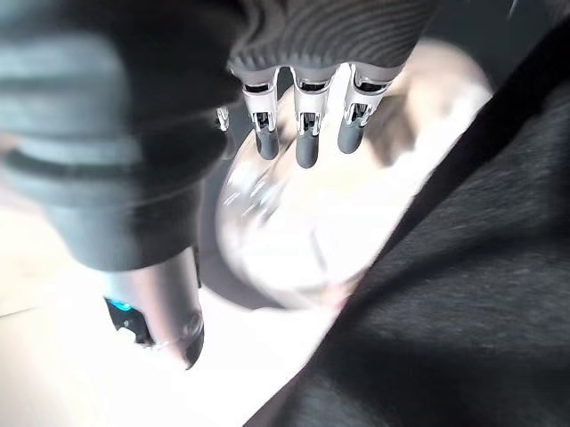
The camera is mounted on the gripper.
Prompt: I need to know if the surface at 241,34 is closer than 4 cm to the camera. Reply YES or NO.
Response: NO

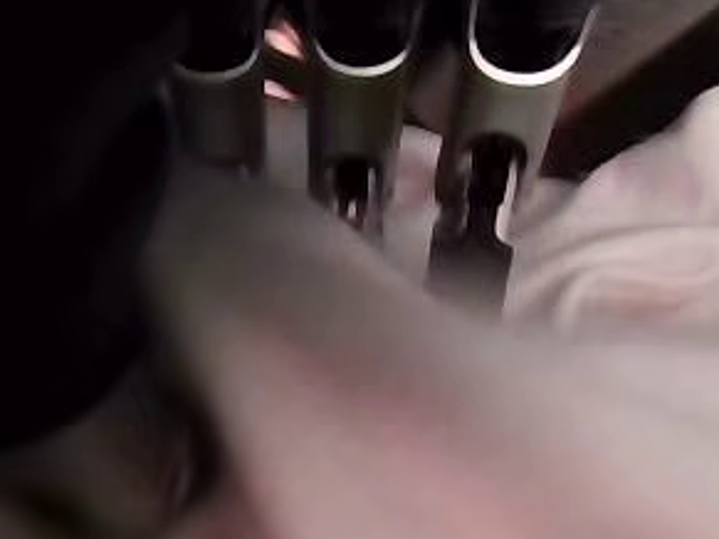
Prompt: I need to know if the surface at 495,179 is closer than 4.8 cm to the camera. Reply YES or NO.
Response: NO

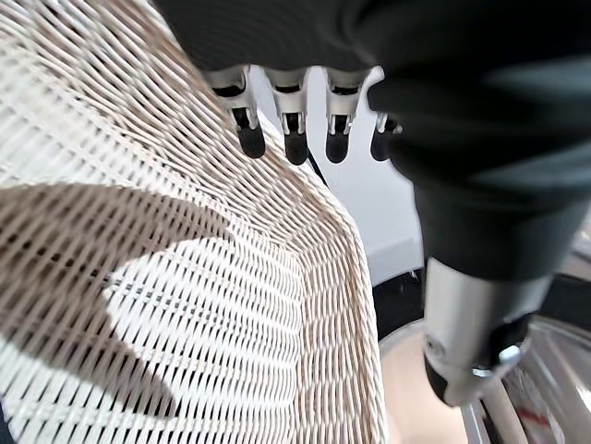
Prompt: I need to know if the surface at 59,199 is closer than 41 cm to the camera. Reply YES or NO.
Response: YES

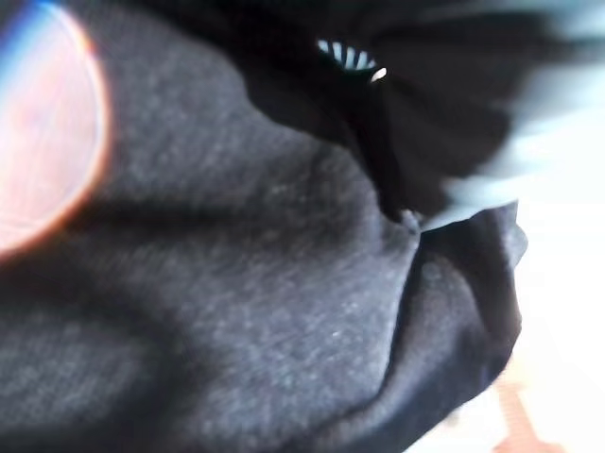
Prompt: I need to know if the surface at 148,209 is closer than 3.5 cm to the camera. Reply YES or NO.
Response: NO

